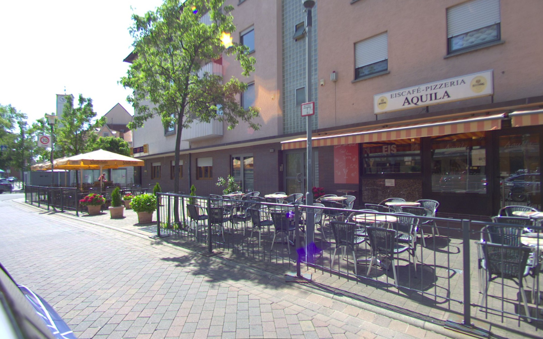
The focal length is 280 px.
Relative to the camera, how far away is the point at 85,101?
2128cm

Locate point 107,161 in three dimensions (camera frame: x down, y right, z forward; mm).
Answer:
(-352, -7698, 13595)

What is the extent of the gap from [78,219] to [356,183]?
31.7 ft

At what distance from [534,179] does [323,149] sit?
618 cm

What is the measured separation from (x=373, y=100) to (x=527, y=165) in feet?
14.9

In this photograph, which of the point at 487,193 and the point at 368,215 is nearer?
the point at 487,193

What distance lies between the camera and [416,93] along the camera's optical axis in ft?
26.0

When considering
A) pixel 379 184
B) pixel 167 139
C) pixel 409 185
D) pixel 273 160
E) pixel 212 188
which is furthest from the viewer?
pixel 167 139

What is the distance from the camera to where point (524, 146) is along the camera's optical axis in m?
7.11

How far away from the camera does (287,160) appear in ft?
43.2

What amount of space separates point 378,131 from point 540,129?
3757mm

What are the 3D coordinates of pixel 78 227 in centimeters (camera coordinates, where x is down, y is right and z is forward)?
(165, -539, 807)

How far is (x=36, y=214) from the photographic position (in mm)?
11548

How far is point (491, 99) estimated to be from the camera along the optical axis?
7.28 meters

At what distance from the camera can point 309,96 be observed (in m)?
4.52

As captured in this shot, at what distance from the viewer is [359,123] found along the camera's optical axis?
905 cm

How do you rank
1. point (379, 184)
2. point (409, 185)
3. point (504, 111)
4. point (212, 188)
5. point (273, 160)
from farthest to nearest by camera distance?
1. point (212, 188)
2. point (273, 160)
3. point (379, 184)
4. point (409, 185)
5. point (504, 111)

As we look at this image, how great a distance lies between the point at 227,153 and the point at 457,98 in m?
11.0

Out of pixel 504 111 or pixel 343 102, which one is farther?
pixel 343 102

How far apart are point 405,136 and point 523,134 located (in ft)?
12.9

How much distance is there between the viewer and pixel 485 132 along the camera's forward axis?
744 centimetres

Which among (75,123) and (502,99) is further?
(75,123)

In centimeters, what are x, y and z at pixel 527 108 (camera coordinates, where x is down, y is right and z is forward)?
(-120, 540, 584)
